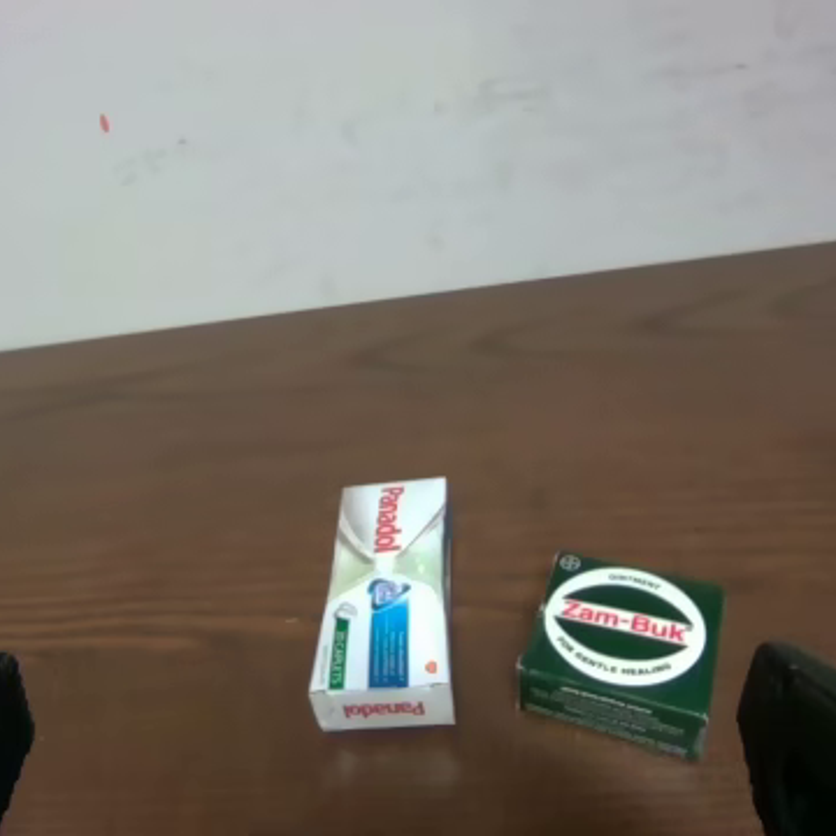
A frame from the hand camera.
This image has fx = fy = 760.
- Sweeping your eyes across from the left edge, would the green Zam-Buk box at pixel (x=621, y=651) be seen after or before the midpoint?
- After
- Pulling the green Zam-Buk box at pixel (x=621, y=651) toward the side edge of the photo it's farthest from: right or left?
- Left
